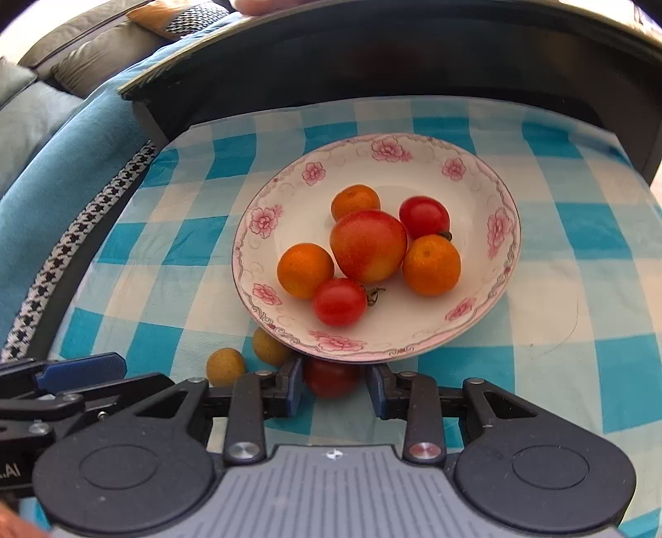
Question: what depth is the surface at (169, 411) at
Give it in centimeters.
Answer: 7.5 centimeters

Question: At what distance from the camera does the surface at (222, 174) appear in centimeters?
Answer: 30.4 centimeters

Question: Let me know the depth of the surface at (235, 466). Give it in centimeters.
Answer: 5.4 centimeters

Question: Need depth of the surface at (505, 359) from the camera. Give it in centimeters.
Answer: 14.9 centimeters

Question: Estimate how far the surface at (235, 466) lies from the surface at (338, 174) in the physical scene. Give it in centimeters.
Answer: 22.7 centimeters

